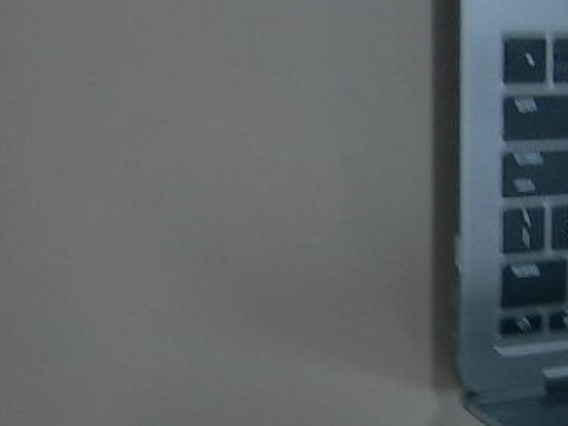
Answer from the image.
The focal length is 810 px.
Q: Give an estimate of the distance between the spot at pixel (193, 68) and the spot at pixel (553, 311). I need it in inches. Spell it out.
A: six inches
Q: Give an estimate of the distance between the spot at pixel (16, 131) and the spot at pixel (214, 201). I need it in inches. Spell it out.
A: two inches
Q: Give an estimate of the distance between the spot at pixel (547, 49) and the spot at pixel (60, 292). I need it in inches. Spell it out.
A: seven inches
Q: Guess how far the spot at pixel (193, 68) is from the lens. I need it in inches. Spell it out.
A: nine inches
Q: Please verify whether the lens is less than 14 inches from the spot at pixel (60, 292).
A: yes
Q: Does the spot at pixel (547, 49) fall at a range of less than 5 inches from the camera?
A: no
